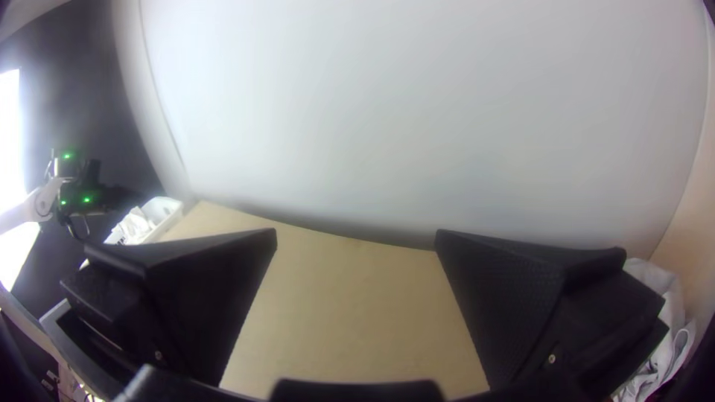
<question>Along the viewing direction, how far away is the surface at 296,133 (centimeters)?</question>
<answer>59 cm</answer>
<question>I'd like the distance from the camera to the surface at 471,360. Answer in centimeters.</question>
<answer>27 cm</answer>
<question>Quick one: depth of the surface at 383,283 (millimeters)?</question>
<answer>429 mm</answer>
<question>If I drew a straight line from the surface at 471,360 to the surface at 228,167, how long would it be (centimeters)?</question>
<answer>87 cm</answer>
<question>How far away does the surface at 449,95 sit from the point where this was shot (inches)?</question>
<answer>16 in</answer>
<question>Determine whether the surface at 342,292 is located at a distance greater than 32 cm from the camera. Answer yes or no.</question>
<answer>Yes</answer>
